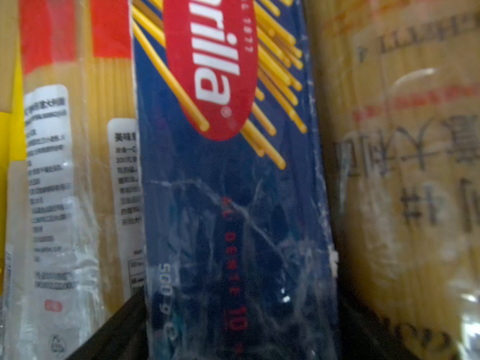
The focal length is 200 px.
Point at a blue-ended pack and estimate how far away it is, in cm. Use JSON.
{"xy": [241, 286], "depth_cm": 6.6}
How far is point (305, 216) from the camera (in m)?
0.071
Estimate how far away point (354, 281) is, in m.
0.075
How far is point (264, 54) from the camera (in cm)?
7.4
